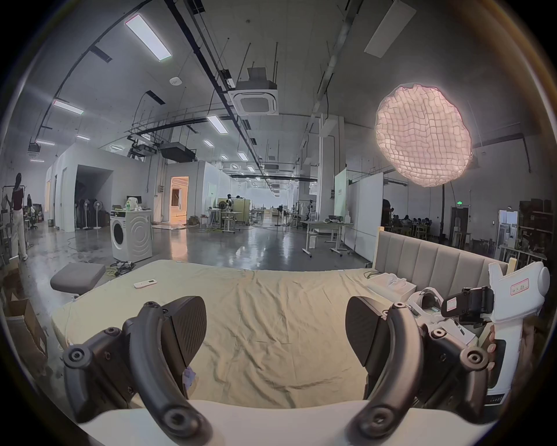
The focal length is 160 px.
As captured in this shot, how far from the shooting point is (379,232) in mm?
1272

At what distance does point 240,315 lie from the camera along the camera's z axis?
2.179 feet

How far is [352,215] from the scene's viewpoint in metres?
4.055

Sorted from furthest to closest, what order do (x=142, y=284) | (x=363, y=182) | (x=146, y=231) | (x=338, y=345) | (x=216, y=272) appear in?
(x=363, y=182) → (x=146, y=231) → (x=216, y=272) → (x=142, y=284) → (x=338, y=345)

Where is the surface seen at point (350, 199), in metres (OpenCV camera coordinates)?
(1.969, -0.681, 4.228)

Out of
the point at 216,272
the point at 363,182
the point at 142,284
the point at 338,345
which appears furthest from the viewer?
the point at 363,182

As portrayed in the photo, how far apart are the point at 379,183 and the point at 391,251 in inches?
86.71

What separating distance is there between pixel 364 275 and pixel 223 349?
3.697 ft

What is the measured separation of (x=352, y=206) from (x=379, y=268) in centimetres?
317.7

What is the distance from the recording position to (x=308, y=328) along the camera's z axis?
0.594m

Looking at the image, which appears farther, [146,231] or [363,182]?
[363,182]

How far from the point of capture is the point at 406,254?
916mm

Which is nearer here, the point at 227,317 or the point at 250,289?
the point at 227,317

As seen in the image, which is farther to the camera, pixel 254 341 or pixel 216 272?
pixel 216 272

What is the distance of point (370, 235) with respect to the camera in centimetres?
304.0

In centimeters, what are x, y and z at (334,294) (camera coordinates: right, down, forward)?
(33.5, 42.5, 89.3)

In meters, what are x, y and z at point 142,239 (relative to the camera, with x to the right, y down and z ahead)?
(-2.256, 0.267, 2.104)

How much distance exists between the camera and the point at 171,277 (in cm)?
93.0

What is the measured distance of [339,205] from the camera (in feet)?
14.497

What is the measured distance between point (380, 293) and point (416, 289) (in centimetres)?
26.9

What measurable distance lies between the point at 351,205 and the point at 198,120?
533.8 cm

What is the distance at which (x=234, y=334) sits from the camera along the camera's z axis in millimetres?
530

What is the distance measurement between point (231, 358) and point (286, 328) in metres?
0.269
